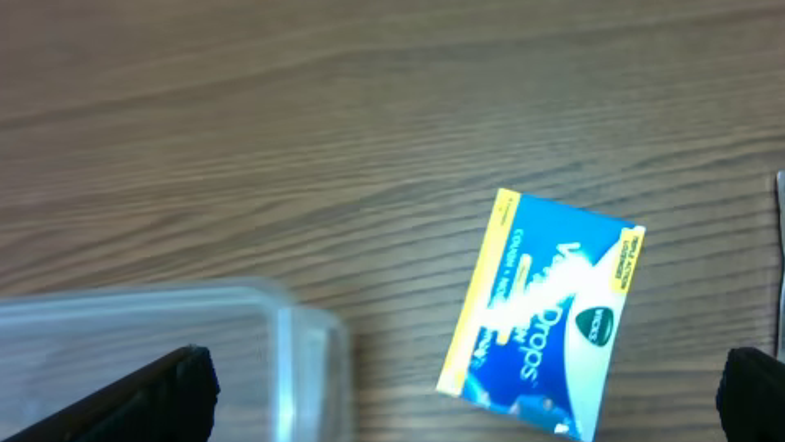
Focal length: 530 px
Work out how far left or right the container at (36, 349) is from the claw.
A: left: 27.7 centimeters
B: right: 27.7 centimeters
A

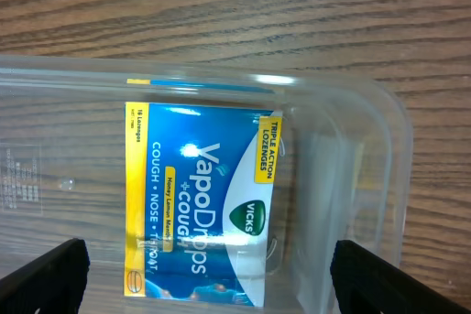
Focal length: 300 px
Work out how far left or right the container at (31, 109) is from the claw.
A: right: 11.8 centimeters
B: left: 11.8 centimeters
B

